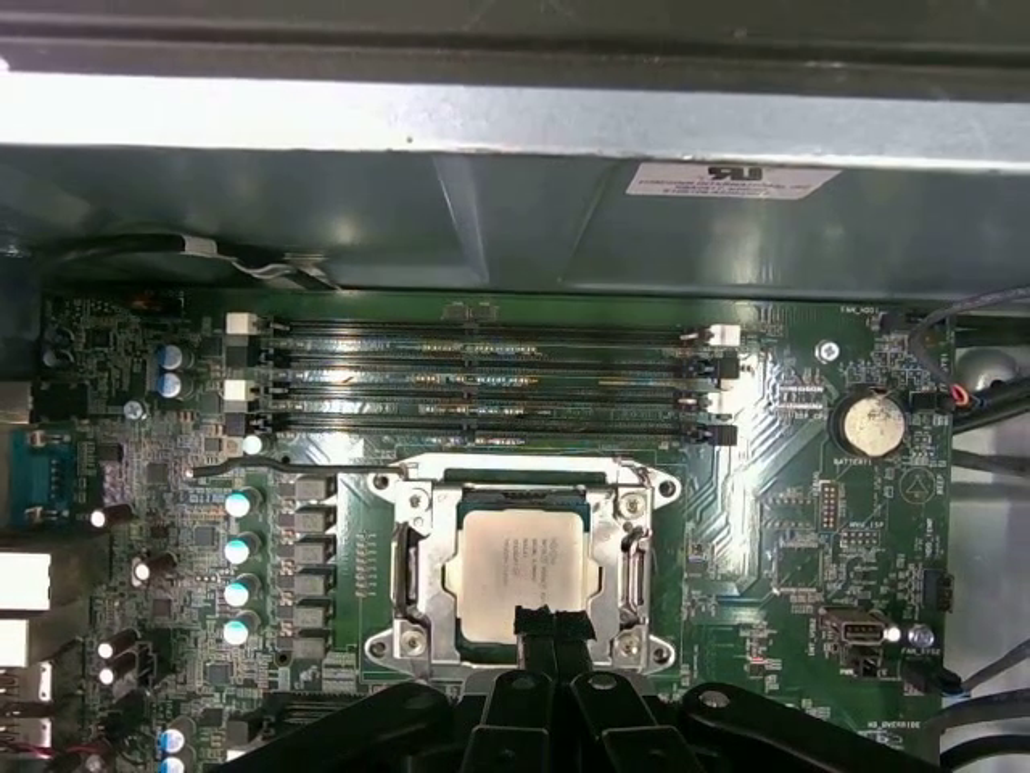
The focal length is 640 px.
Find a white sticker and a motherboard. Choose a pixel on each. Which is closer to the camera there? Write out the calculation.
White sticker: pixel (705, 181), depth ≈ 10.0 cm
Motherboard: pixel (263, 454), depth ≈ 21.2 cm
Compare the depths: 10.0 < 21.2
Closer: white sticker
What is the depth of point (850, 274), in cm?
16.4
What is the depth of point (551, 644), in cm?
13.9
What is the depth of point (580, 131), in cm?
6.1
